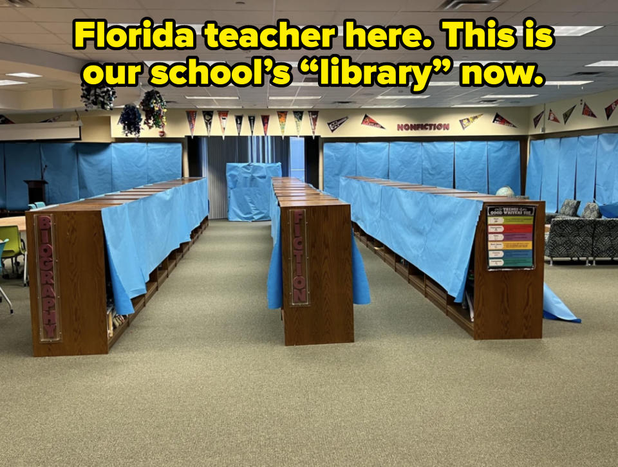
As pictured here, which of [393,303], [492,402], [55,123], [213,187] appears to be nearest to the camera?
[492,402]

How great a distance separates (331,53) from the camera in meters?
8.00

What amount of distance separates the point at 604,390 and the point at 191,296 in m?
4.34

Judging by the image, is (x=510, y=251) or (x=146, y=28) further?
(x=146, y=28)

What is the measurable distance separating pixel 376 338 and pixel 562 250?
454cm

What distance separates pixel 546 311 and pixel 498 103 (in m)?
10.2

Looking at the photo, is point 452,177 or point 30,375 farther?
point 452,177

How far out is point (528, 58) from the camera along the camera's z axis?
8.46 m

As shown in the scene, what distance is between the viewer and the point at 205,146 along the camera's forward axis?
1641cm

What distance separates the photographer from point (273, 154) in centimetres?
1683

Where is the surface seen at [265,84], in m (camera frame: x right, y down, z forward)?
(-0.75, -2.57, 10.69)

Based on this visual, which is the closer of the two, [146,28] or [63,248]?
[63,248]

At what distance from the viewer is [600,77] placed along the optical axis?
10289 millimetres

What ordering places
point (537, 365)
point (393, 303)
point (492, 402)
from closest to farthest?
point (492, 402)
point (537, 365)
point (393, 303)

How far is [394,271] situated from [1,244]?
4627 mm

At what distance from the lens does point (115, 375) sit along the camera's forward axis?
4242mm

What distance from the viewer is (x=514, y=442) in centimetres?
312

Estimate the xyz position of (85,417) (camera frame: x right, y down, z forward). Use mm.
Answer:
(-1272, 1045, 3525)

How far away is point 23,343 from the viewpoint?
5.05 meters

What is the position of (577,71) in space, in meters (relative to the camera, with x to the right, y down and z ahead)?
(4.17, -2.51, 9.62)

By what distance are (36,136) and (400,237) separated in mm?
10009

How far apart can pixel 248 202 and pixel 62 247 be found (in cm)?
1102

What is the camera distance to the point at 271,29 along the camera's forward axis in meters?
6.62
